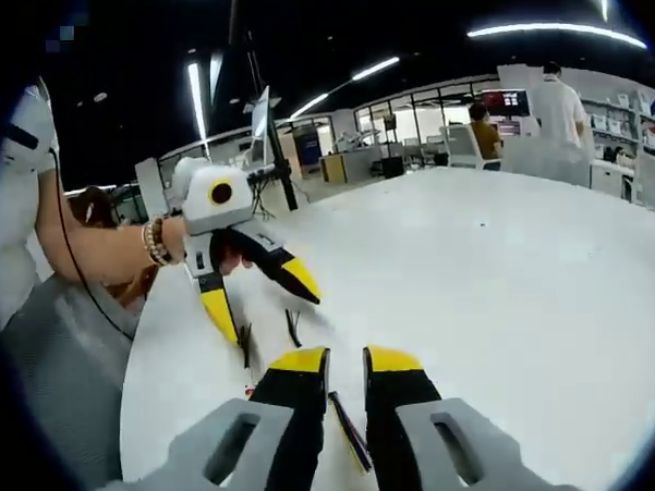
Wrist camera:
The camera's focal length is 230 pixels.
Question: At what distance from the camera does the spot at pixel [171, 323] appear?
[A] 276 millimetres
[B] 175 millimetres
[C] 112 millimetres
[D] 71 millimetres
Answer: [A]

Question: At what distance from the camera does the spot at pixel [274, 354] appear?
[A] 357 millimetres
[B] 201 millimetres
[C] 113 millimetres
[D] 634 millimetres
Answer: [B]

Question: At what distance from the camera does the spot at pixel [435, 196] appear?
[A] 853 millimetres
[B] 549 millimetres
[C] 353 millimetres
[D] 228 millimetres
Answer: [B]

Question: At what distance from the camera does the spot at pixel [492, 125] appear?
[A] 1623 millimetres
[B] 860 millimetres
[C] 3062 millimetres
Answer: [A]

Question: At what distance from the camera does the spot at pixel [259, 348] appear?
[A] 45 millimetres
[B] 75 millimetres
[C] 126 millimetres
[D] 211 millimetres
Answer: [D]

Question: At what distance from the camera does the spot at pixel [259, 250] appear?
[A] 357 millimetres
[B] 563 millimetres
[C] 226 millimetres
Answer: [C]

